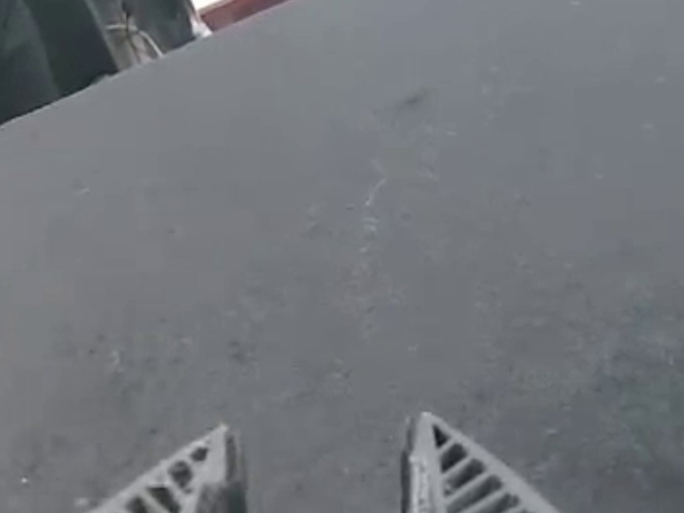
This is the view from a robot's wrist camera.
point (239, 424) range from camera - 0.26 meters
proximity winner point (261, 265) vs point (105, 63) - Point (261, 265)
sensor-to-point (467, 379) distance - 0.26 meters
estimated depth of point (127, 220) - 0.34 meters
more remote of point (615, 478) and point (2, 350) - Point (2, 350)
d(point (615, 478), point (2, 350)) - 0.21 meters
